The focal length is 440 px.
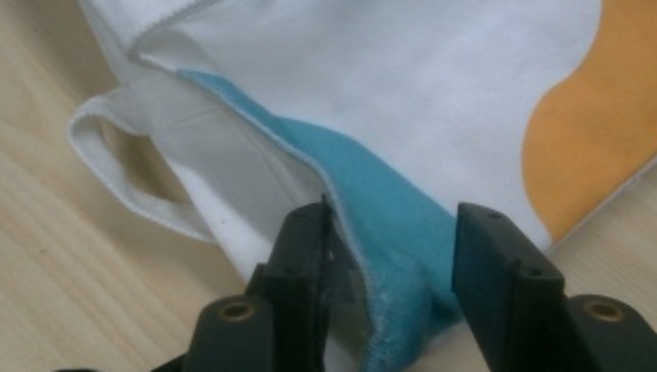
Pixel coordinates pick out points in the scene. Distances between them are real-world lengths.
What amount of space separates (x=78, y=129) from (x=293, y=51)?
0.072m

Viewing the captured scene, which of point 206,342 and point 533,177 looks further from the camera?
point 533,177

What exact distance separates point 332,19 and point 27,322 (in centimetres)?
13.6

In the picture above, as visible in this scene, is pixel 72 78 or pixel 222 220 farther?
pixel 72 78

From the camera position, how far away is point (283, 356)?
71 mm

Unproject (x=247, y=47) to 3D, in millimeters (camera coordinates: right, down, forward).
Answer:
(-27, -46, 153)

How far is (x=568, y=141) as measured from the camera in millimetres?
162

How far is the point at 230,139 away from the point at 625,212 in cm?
14.4

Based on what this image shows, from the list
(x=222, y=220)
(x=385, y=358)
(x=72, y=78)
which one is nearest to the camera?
(x=385, y=358)

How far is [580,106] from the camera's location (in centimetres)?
16.7

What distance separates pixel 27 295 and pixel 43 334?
0.013 meters

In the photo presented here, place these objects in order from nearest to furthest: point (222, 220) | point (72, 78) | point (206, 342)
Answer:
point (206, 342), point (222, 220), point (72, 78)

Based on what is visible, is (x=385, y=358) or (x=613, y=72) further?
(x=613, y=72)

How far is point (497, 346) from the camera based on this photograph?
74mm

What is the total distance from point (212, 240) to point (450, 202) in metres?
0.077

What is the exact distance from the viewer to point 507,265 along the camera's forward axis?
0.238 feet

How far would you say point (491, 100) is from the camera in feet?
0.543

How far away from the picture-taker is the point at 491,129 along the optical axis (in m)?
0.162

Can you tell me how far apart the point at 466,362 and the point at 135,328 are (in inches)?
3.89

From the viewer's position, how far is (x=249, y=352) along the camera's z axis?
0.058 meters

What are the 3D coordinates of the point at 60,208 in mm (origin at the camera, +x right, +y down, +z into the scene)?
(-86, 7, 146)

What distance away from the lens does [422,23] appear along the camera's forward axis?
0.556 feet

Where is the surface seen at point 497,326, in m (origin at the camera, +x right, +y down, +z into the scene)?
(0.029, 0.024, 0.074)
